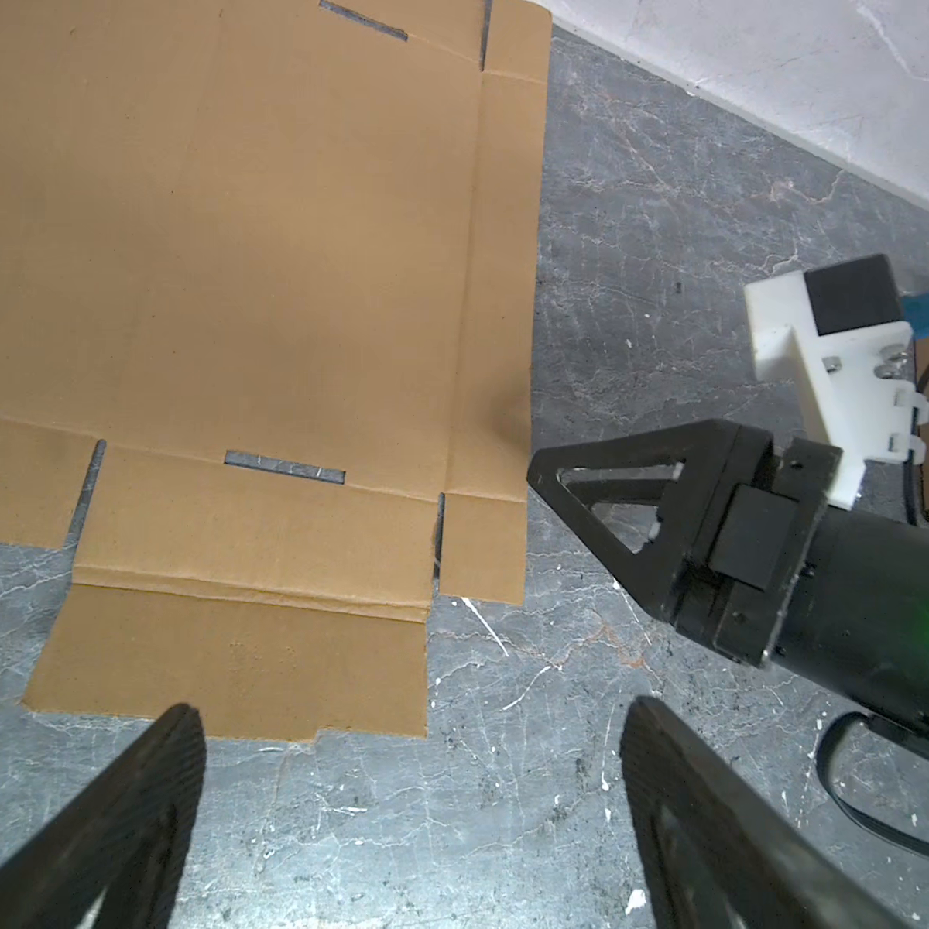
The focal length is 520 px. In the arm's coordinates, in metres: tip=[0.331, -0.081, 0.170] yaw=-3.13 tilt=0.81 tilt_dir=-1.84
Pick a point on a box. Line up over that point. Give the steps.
Box: at (171, 227)
Going straight down, the gripper lands at: (316, 667)
Gap right in the picture ≈ -0.083 m
Gap up in the picture ≈ 0.196 m
Picture right, in the arm's axes = (cos(yaw), sin(yaw)) = (cos(-3.13), sin(-3.13)) = (-1.000, -0.012)
Picture up, in the arm's axes = (-sin(yaw), cos(yaw)) = (0.012, -1.000)
Move = gap right × picture right + gap up × picture up = -0.083 × (-1.000, -0.012) + 0.196 × (0.012, -1.000) = (0.085, -0.195) m
New position = tip + move = (0.331, -0.081) + (0.085, -0.195) = (0.416, -0.276) m
Length of the move = √(0.085² + (-0.195)²) = 0.213 m
Already lined up (within 0.02 m)? 0.213 ≥ 0.02, so no
